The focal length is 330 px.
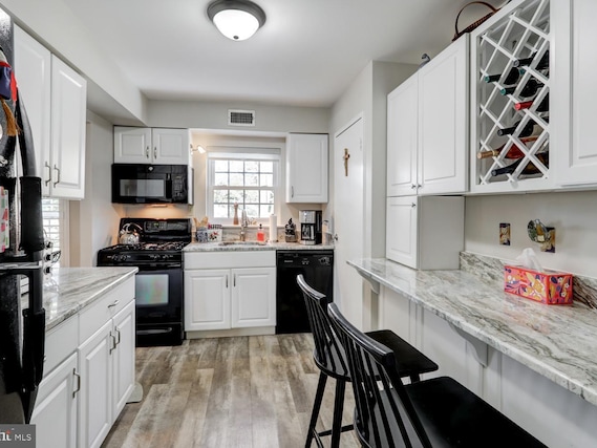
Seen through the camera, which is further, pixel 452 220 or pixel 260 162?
pixel 260 162

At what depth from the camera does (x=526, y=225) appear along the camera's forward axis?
1.60 metres

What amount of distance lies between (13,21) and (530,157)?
2.28 m

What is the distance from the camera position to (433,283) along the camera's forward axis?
168 cm

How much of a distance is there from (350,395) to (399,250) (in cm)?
106

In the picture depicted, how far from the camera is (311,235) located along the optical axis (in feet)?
12.0

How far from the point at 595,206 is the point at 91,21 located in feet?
9.08

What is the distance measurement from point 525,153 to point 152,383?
2.69 metres

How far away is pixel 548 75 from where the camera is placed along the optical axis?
1.24 meters

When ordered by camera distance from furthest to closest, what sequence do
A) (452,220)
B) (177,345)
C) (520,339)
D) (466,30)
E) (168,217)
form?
(168,217) > (177,345) > (452,220) > (466,30) > (520,339)

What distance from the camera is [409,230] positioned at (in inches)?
83.5

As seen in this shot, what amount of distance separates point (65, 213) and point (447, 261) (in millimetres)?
3102

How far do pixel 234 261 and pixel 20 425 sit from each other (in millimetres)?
2452

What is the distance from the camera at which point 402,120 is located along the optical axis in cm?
221

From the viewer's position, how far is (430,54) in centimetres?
237

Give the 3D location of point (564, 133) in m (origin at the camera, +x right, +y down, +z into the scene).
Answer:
(0.88, -0.30, 1.10)

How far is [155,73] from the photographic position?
9.07ft

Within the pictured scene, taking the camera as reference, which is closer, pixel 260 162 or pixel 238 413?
pixel 238 413

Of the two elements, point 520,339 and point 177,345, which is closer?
point 520,339

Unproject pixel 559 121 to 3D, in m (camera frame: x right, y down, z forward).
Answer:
(0.88, -0.35, 1.11)

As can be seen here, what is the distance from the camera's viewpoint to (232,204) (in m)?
4.04

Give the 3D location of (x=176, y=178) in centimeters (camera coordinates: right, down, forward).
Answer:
(-127, -47, 344)

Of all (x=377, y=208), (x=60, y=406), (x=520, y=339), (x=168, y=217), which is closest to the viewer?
(x=520, y=339)
